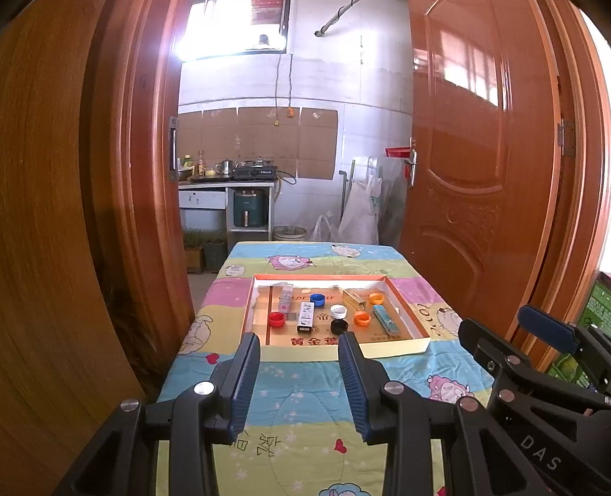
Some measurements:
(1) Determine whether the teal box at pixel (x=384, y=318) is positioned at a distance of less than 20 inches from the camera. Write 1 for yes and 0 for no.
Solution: 1
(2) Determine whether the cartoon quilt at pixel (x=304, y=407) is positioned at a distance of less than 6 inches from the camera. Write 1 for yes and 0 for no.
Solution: 0
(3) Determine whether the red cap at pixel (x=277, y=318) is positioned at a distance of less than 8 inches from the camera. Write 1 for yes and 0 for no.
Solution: 0
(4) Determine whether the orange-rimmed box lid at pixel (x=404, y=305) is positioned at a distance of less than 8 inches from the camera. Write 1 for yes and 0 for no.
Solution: 0
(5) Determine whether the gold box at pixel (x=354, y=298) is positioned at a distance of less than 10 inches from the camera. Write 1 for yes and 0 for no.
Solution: 0
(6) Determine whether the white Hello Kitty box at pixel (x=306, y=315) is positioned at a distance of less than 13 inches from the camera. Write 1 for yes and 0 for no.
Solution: 0
